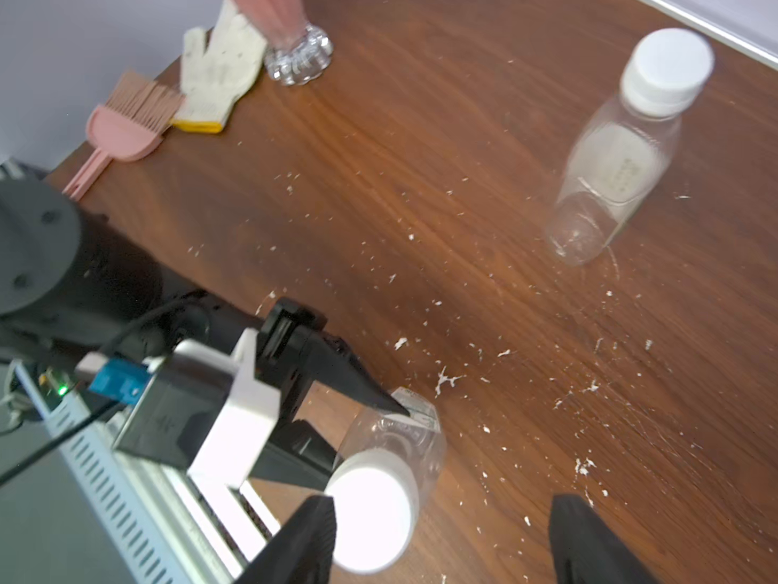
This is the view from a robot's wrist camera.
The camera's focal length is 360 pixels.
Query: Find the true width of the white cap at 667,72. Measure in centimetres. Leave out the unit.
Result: 4.1
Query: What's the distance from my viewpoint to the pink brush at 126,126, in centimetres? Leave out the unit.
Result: 48.3
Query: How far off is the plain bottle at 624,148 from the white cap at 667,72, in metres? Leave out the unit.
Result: 0.043
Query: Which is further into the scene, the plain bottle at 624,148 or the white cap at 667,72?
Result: plain bottle
